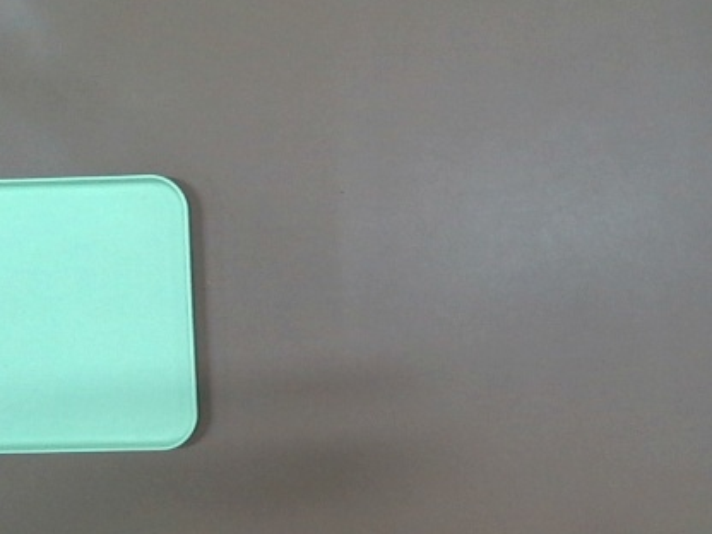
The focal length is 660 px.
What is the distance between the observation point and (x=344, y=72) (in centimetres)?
65.0

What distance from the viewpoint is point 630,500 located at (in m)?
0.607

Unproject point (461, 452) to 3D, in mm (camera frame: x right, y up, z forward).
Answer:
(103, -181, 628)

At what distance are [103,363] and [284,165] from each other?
262mm

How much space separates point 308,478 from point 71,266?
1.017 ft

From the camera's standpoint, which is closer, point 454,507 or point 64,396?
point 454,507

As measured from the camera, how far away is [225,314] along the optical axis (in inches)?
25.94

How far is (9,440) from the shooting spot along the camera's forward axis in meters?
0.676

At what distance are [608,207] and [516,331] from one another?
5.79 inches

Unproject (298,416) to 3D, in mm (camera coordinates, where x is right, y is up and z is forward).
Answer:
(-55, -147, 648)

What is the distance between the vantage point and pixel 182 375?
2.162 ft

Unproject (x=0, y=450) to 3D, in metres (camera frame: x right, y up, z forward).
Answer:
(-0.349, -0.183, 0.679)

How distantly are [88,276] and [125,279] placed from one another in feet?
0.122

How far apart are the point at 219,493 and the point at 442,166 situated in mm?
387

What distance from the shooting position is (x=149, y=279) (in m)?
0.666

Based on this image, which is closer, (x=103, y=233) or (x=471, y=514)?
(x=471, y=514)

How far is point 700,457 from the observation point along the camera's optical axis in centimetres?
59.9

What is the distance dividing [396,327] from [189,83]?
12.07 inches

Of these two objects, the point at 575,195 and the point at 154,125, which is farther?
the point at 154,125

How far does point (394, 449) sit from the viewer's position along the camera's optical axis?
25.05 inches

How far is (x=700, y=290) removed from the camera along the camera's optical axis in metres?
0.604
